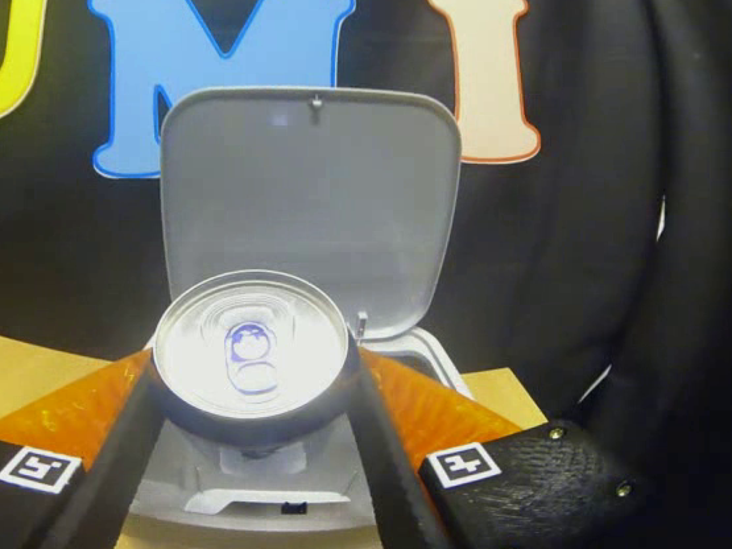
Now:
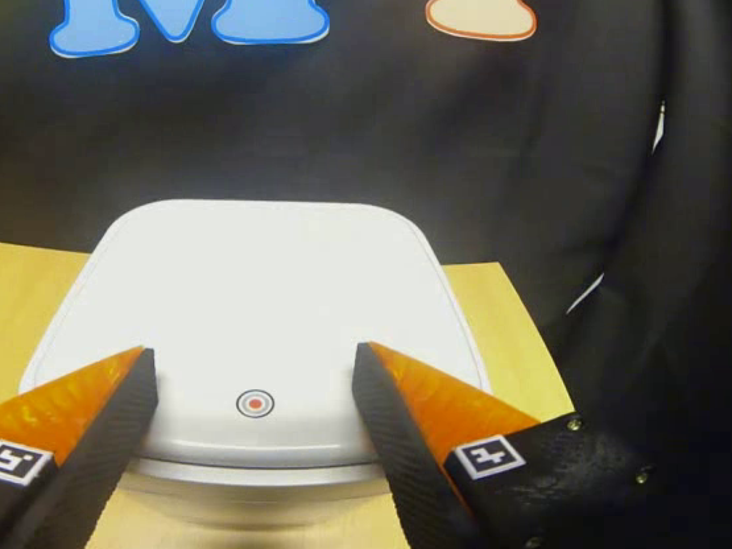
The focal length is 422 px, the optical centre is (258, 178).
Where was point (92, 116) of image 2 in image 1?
[127, 232]
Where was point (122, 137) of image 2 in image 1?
[154, 254]
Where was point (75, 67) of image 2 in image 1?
[114, 186]
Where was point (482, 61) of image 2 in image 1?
[490, 183]
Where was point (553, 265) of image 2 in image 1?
[561, 365]
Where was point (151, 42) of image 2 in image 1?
hidden
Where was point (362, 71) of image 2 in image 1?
hidden
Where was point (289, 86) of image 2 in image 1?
hidden
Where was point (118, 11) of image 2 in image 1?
[159, 137]
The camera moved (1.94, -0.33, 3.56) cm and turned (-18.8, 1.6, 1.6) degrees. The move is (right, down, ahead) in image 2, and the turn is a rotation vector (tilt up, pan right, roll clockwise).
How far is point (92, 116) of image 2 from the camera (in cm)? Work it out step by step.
Match in image 1: (127, 232)
Lens distortion: too large to triangulate
Estimated depth ≈ 50.5 cm
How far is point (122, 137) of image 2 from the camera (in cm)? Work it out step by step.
Match in image 1: (154, 254)
Lens distortion: too large to triangulate
Estimated depth ≈ 52.0 cm
